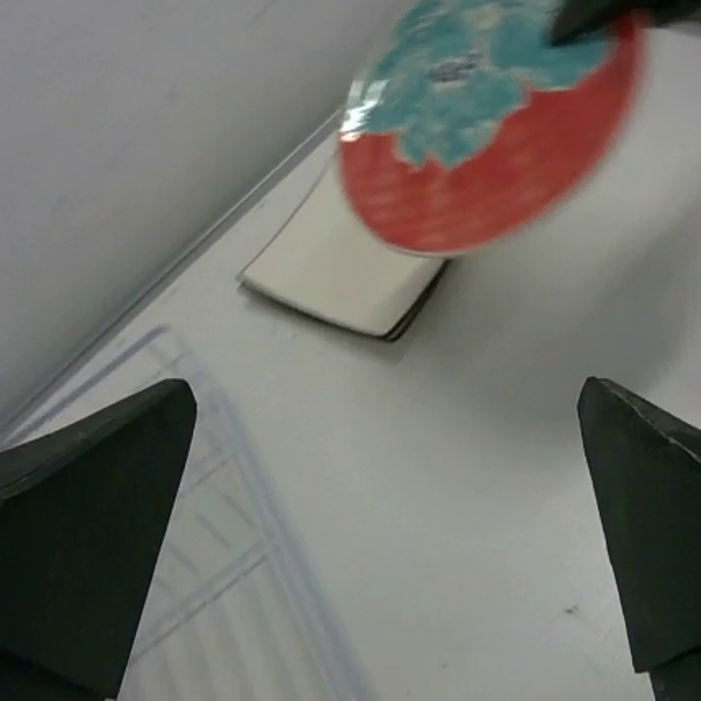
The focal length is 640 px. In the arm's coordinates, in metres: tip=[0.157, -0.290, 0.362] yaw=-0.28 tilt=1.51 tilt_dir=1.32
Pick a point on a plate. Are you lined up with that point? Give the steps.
Plate: pixel (477, 123)
Spot straight below the gripper: (587, 640)
Error right in the picture ~ 0.003 m
Error up in the picture ~ 0.266 m
Picture right, in the arm's axes = (cos(yaw), sin(yaw)) = (cos(-0.28), sin(-0.28)) = (0.961, -0.276)
Picture up, in the arm's axes = (-sin(yaw), cos(yaw)) = (0.276, 0.961)
Move = error right * picture right + error up * picture up = 0.003 * (0.961, -0.276) + 0.266 * (0.276, 0.961) = (0.076, 0.255) m
New position = tip + move = (0.157, -0.290) + (0.076, 0.255) = (0.233, -0.035) m
Length of the move = sqrt(0.076**2 + 0.255**2) = 0.266 m
Lined up (within 0.02 m)? 0.266 >= 0.02, so no
